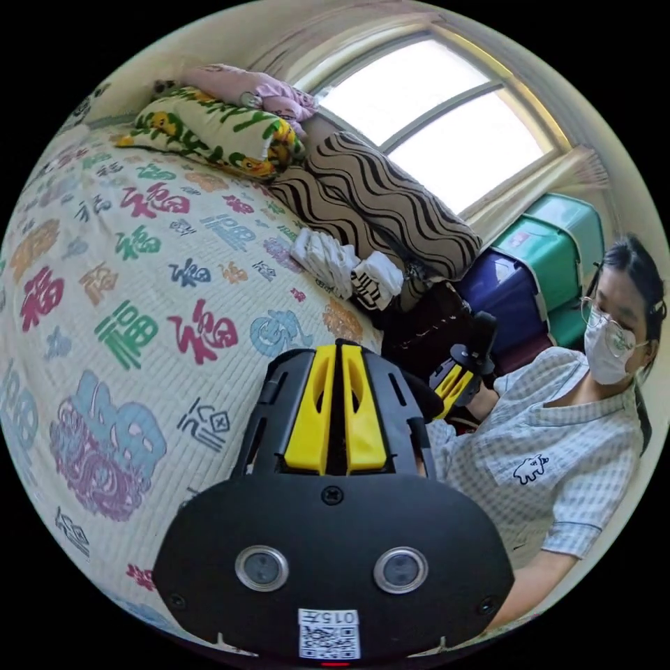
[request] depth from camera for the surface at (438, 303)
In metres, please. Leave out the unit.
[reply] 0.811
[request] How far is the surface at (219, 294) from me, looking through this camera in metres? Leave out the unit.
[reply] 0.323
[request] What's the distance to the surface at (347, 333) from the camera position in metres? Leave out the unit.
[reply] 0.577
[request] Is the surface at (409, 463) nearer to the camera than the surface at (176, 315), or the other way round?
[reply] surface at (409, 463)
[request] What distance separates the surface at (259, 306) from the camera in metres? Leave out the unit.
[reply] 0.383
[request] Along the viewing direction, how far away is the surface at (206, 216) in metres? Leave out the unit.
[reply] 0.384
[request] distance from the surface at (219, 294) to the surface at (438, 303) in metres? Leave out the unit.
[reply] 0.840
